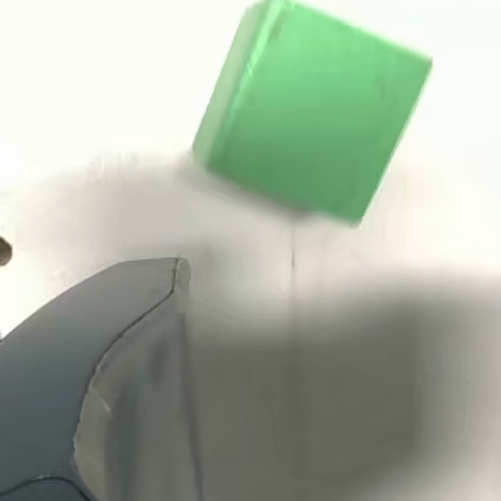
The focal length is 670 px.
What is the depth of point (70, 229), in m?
0.193
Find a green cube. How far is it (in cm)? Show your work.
Position in the image: (322, 113)
Edge pixels: (269, 201), (345, 23)
Size in the image = √((345 − 269)² + (201 − 23)²) = 194 px
True size ≈ 4.1 cm
Depth = focal length × true size ÷ size in the image = 670 × 4.1 ÷ 194 = 14.2 cm
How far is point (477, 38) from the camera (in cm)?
18.1
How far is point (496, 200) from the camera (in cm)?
19.8
